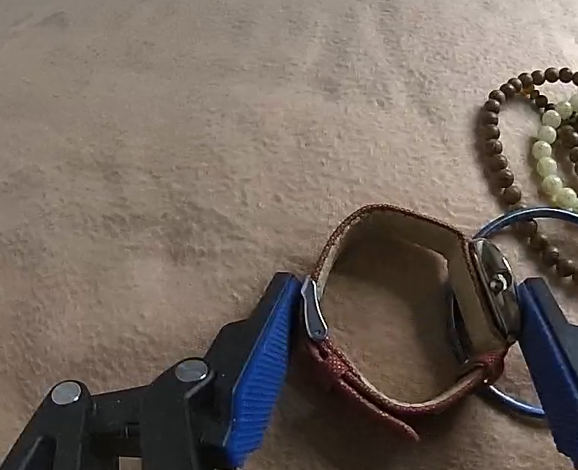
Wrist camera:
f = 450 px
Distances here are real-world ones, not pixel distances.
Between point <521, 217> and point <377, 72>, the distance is 8.2 cm.
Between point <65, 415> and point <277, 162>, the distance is 10.5 cm.
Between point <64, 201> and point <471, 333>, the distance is 13.8 cm.
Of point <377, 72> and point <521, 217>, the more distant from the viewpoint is point <377, 72>.
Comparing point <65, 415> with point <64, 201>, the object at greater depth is point <64, 201>.
